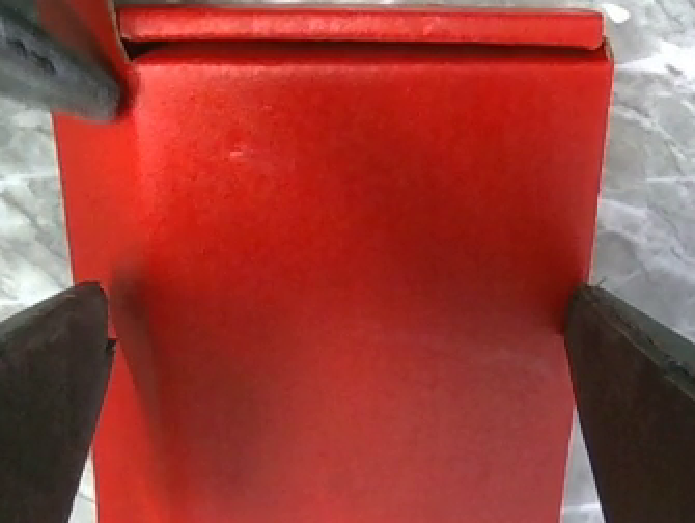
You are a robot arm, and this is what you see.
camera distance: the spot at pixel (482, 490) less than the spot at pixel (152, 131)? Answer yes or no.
No.

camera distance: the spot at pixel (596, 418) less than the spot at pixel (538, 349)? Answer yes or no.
Yes.

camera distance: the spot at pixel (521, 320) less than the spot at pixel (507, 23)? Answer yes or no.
No.

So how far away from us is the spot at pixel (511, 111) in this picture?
13.5 cm.

